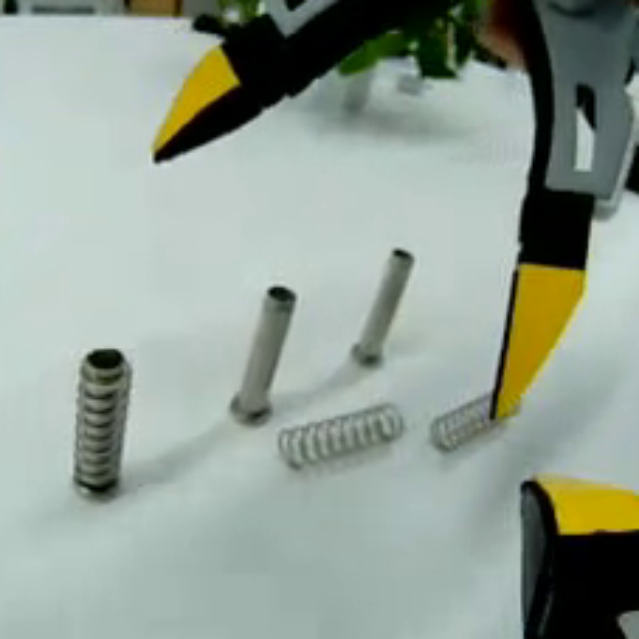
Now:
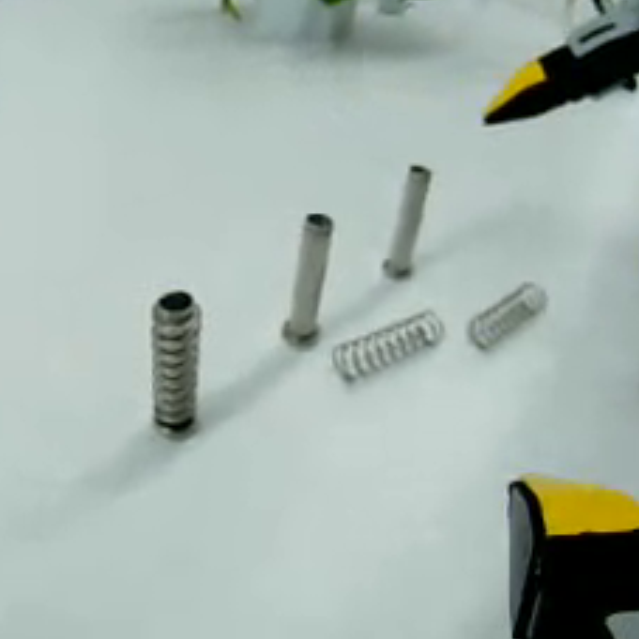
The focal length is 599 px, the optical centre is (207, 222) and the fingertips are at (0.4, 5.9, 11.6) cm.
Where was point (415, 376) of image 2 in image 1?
[367, 471]
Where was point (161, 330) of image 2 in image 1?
[88, 387]
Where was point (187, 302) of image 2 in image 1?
[118, 361]
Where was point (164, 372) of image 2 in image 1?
[88, 431]
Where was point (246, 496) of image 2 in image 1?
[161, 574]
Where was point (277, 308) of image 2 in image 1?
[228, 379]
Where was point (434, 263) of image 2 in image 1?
[405, 354]
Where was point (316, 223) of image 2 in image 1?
[277, 296]
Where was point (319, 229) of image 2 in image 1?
[279, 303]
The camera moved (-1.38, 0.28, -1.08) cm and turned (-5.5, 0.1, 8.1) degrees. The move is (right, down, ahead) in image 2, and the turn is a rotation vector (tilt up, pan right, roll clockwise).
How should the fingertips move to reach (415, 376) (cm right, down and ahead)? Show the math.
Same point in image 1: (367, 471)
Lens distortion: large, but it mostly cancels out here
Corrected for the turn = (367, 471) rotated by (5.5, -0.1, -8.1) degrees = (389, 382)
Parallax in x = 389 − 415 = -26 px
Pixels from centre = 389 − 207 = 182 px
Depth = (focal length × move right − pixels from centre × move ahead) ÷ parallax = (599 × (-1.38) − 182 × (-1.08)) ÷ (-26) = (-826.62 − (-196.56)) ÷ (-26) = -630.06 ÷ (-26) = 24.2 cm
Right of the camera ≈ 9.0 cm
Down from the camera ≈ 6.7 cm
Offset = (right, down, depth) − fingertips = (9.0, 6.7, 24.2) − (0.4, 5.9, 11.6) = (8.6, 0.8, 12.6) cm
If I closed now, would that point be between the fingertips? no
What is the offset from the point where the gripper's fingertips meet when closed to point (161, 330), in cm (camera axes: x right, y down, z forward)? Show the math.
Same point in image 1: (88, 387)
Lens distortion: small
Corrected for the turn = (88, 387) rotated by (5.5, -0.1, -8.1) degrees = (110, 341)
Parallax in x = 110 − 161 = -51 px
Pixels from centre = 110 − 207 = -97 px
Depth = (focal length × move right − pixels from centre × move ahead) ÷ parallax = (599 × (-1.38) − (-97) × (-1.08)) ÷ (-51) = (-826.62 − 104.76) ÷ (-51) = -931.38 ÷ (-51) = 18.3 cm
Right of the camera = (x − centre x) × depth ÷ focal length = (161 − 207) × 18.3 ÷ 599 = -1.4 cm
Down from the camera = (y − centre y) × depth ÷ focal length = (330 − 222) × 18.3 ÷ 599 = 3.3 cm
Offset = (right, down, depth) − fingertips = (-1.4, 3.3, 18.3) − (0.4, 5.9, 11.6) = (-1.8, -2.6, 6.7) cm
If I closed now, would that point be between the fingertips? no
